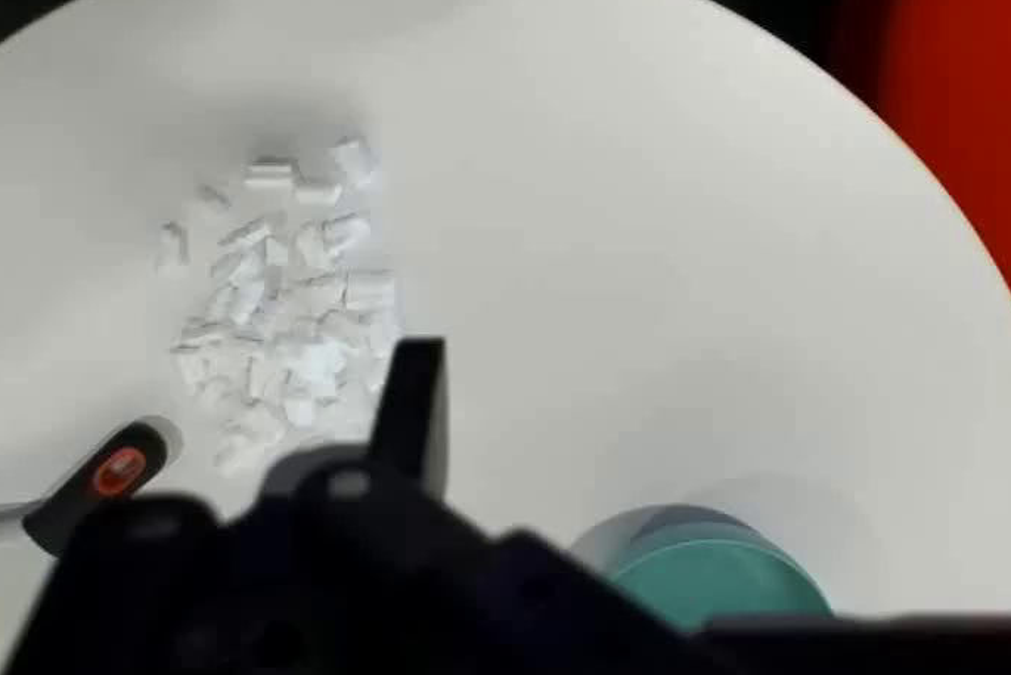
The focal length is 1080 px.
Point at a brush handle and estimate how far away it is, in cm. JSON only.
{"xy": [133, 455], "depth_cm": 70.8}
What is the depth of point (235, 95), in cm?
66.8
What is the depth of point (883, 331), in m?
0.704
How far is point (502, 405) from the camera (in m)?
0.720
